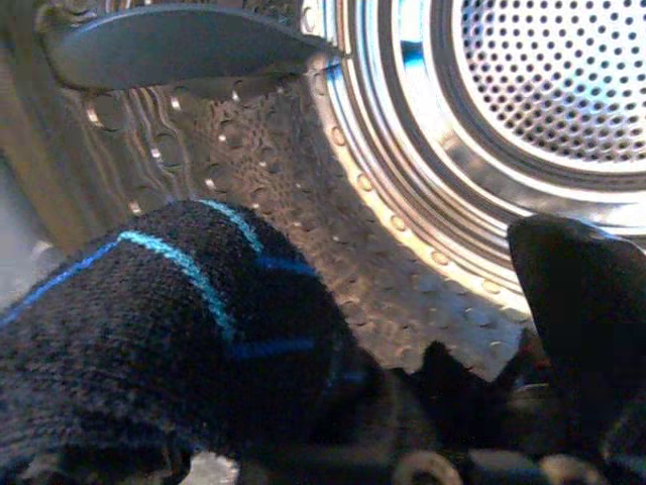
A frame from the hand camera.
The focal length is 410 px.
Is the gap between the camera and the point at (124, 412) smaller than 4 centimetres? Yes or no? no
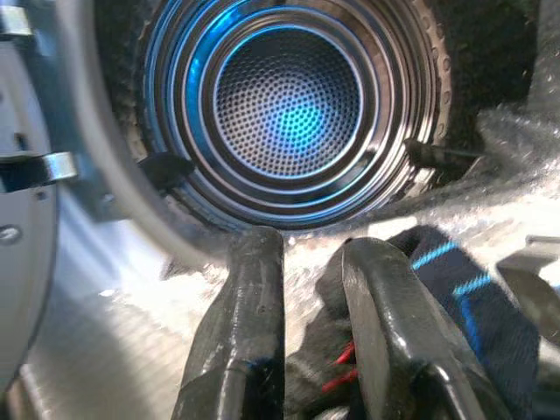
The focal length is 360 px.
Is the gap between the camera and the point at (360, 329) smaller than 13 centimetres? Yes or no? yes
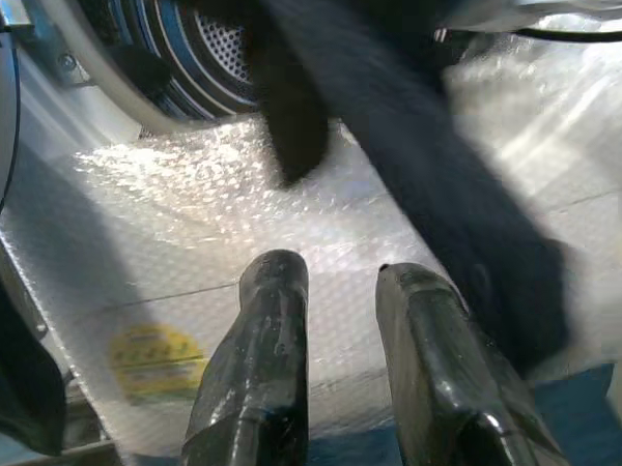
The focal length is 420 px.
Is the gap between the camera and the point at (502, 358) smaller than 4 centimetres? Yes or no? no
